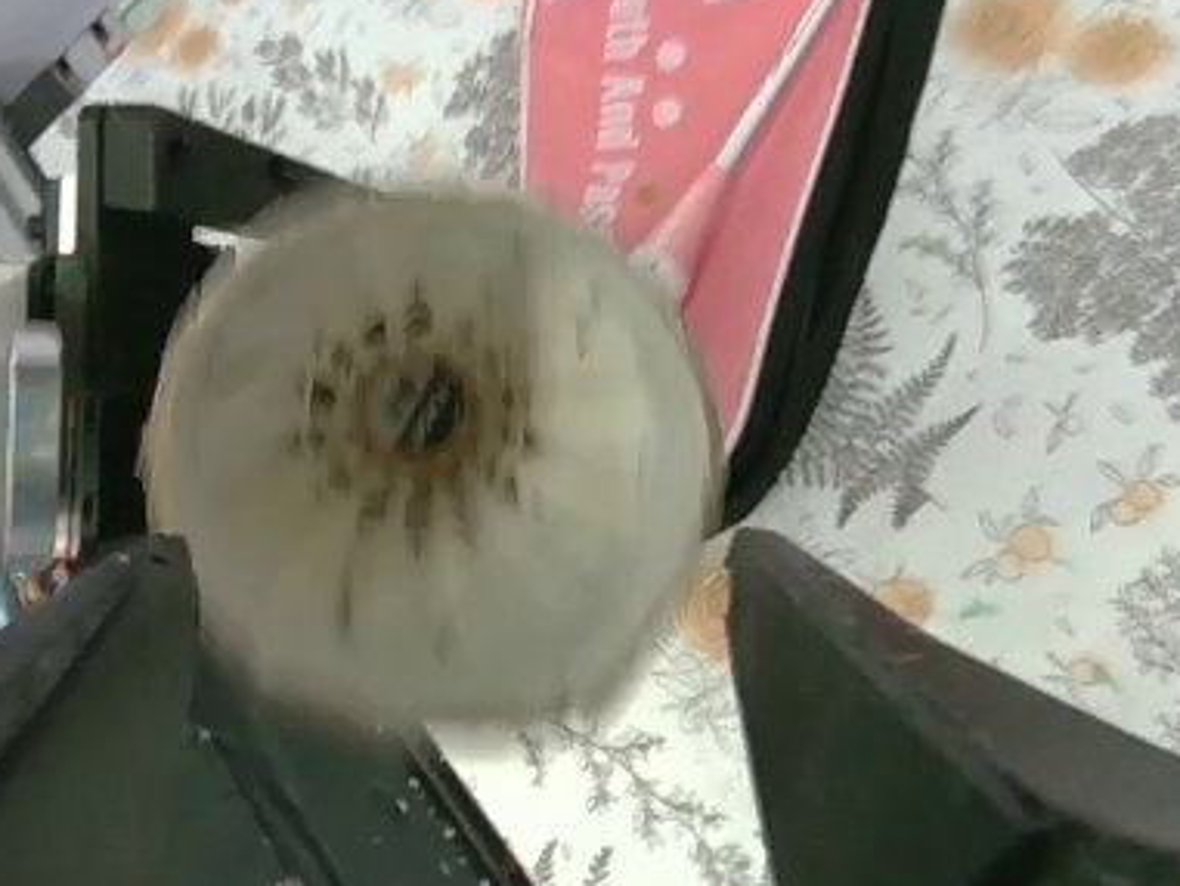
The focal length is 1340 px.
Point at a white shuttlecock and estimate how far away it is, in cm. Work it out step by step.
Position in the image: (438, 441)
Edge pixels: (146, 472), (718, 447)
Apparent size = sqrt((718 - 146)^2 + (472 - 447)^2) = 573 px
Real size: about 6.7 cm
Depth = focal length * real size / apparent size = 1340 * 6.7 / 573 = 15.7 cm
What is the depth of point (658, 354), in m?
0.161
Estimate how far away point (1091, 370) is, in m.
0.434
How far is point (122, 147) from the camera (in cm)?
27.4
